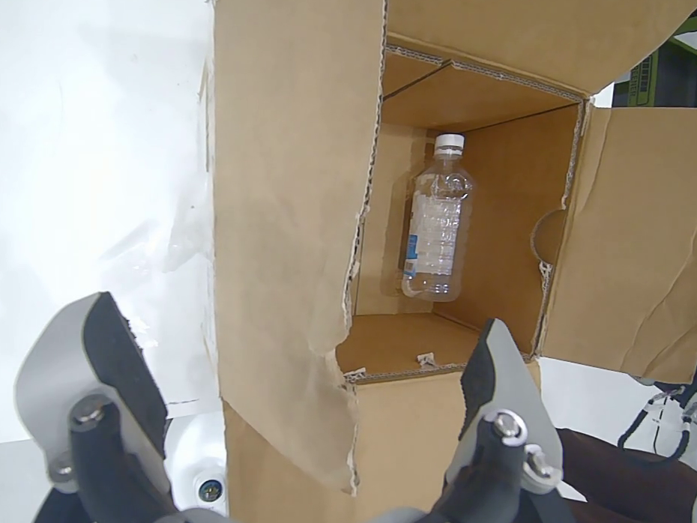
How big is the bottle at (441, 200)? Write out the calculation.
Physical span ≈ 18.4 cm
Edges: (430, 299), (449, 133)
Span in pixels = sqrt((449 - 430)^2 + (299 - 133)^2) = 167 px
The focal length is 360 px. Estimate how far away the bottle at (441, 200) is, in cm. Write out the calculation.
Distance from the camera = focal length * physical span / span in pixels = 360 * 18.4 / 167 = 39.7 cm
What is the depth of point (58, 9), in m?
0.28
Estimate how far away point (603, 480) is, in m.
0.83
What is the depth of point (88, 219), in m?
0.33
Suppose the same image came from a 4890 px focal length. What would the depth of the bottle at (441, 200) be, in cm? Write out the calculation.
Distance from the camera = focal length * physical span / span in pixels = 4890 * 18.4 / 167 = 538.8 cm
